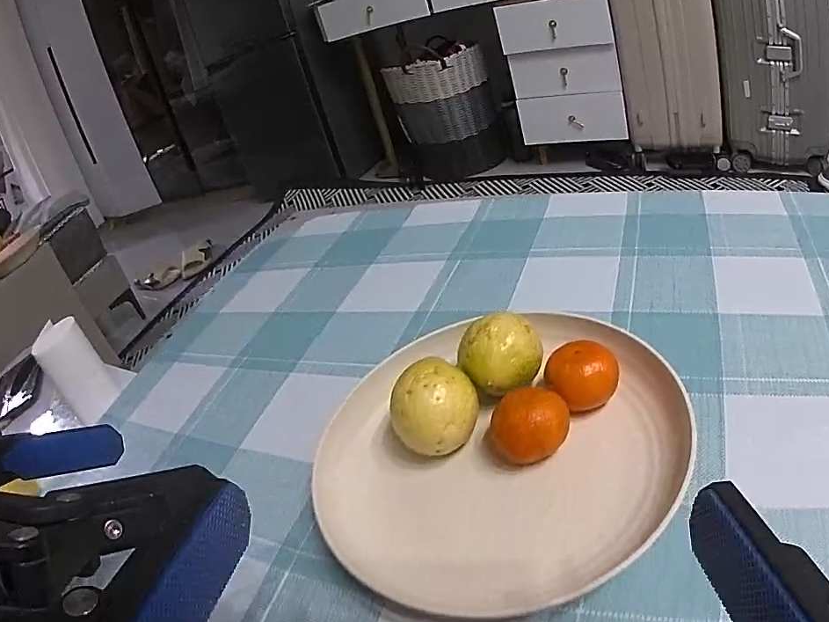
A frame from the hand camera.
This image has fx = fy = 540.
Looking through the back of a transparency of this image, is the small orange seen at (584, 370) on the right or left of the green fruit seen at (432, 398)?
left

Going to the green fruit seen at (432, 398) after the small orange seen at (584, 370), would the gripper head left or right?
left

